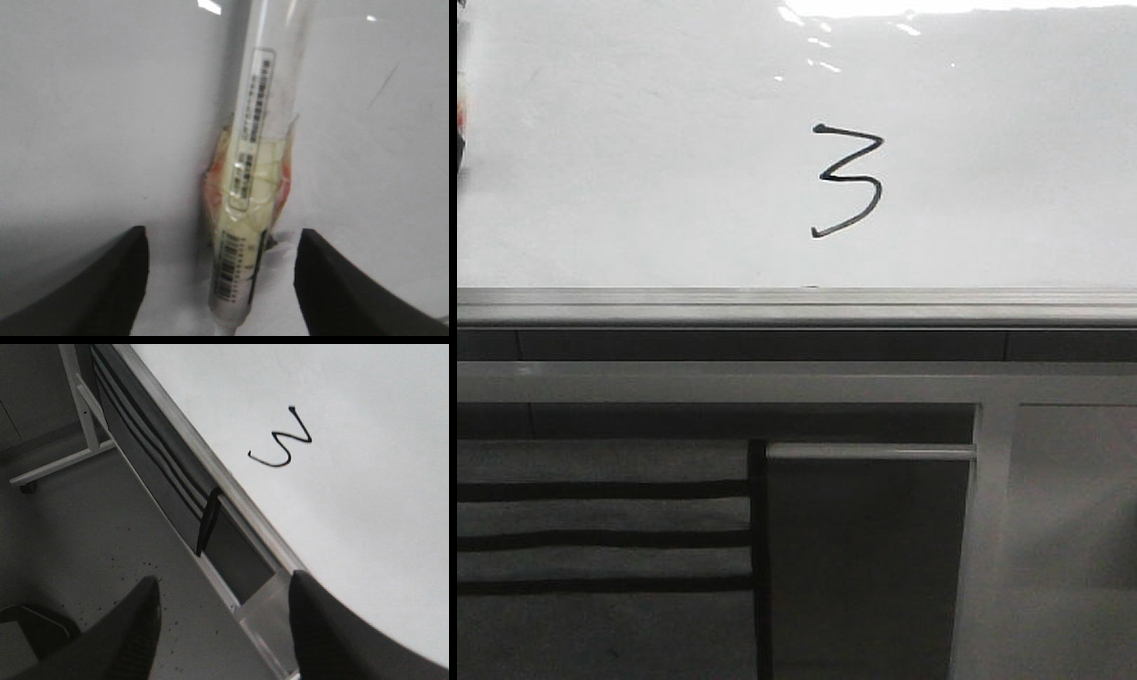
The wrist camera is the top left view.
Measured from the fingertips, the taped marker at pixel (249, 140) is 5 centimeters away.
